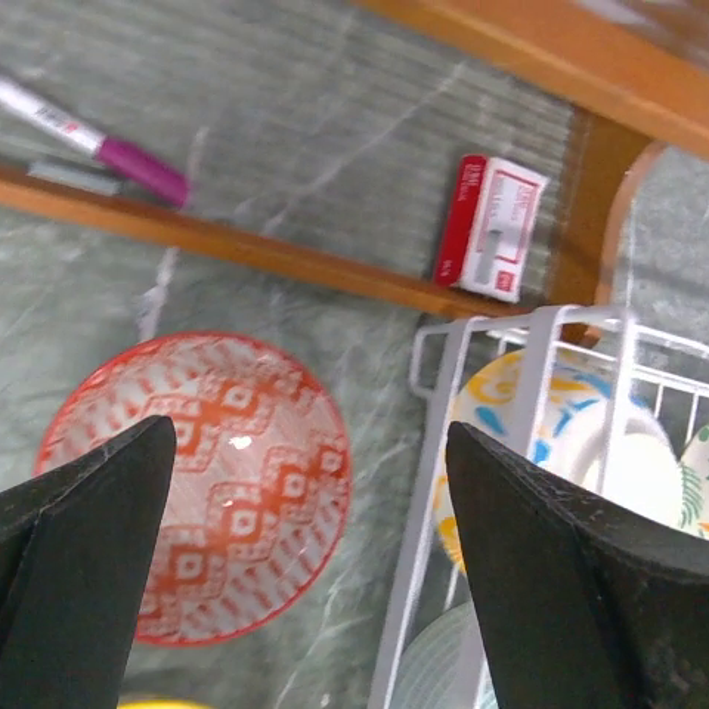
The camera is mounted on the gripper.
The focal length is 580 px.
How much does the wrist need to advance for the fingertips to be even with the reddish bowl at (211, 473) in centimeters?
4.7 cm
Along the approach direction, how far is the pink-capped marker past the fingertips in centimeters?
14.4 cm
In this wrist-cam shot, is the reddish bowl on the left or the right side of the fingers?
left
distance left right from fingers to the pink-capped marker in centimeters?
11.7 cm to the left
